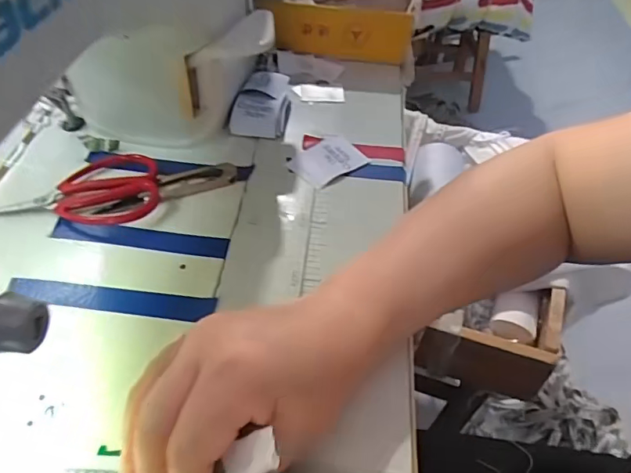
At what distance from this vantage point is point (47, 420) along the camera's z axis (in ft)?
0.800

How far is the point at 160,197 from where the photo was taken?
0.346m

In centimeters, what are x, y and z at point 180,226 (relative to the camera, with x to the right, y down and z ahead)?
(-9.3, -0.7, 33.0)

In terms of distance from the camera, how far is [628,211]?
0.298 meters

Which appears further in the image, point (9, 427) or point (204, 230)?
point (204, 230)

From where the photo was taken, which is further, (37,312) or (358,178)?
(358,178)

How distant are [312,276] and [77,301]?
0.470 ft

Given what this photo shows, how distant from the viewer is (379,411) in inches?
9.81

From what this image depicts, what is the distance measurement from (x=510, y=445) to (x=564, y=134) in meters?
0.296

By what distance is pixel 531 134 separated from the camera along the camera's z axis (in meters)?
1.946

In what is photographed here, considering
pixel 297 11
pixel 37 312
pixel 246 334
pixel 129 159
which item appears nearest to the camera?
pixel 37 312

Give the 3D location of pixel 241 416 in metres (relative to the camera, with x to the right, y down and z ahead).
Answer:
(-0.030, 0.072, 0.194)

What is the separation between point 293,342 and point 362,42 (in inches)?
14.01

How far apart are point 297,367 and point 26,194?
25.8 centimetres

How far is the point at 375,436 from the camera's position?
243 mm

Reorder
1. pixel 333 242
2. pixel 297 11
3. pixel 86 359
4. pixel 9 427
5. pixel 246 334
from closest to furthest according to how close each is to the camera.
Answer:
pixel 246 334 → pixel 9 427 → pixel 86 359 → pixel 333 242 → pixel 297 11

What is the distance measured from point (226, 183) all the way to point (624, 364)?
112.6cm

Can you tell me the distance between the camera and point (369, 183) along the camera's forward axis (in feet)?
1.214

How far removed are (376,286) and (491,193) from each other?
0.109 m

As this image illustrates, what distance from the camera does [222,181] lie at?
14.10 inches

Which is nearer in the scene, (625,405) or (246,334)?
(246,334)

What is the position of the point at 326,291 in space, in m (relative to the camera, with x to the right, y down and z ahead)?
(0.005, 0.028, 0.247)

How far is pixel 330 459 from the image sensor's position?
238 mm
